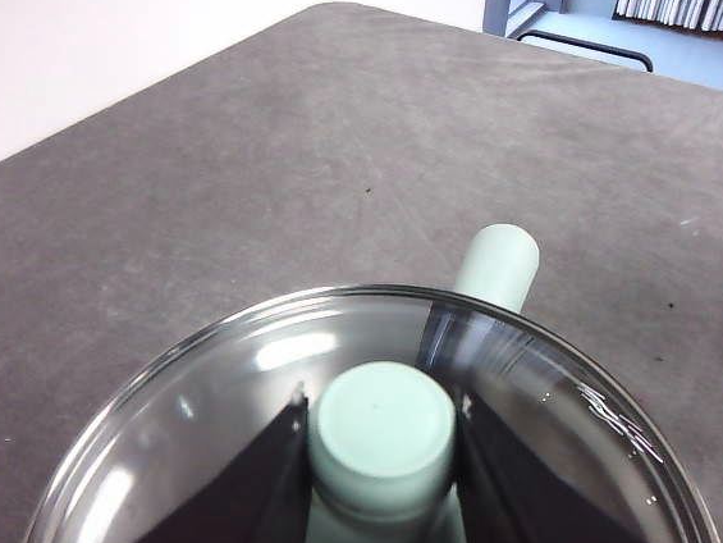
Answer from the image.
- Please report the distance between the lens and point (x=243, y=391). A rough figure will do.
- Approximately 7 in.
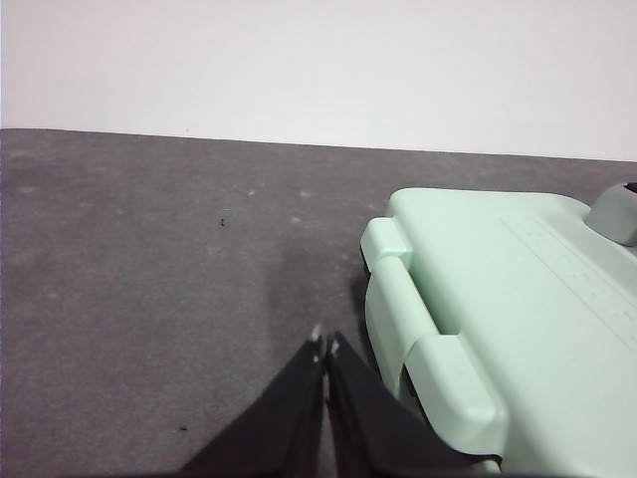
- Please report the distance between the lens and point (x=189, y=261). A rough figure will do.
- Approximately 16 in.
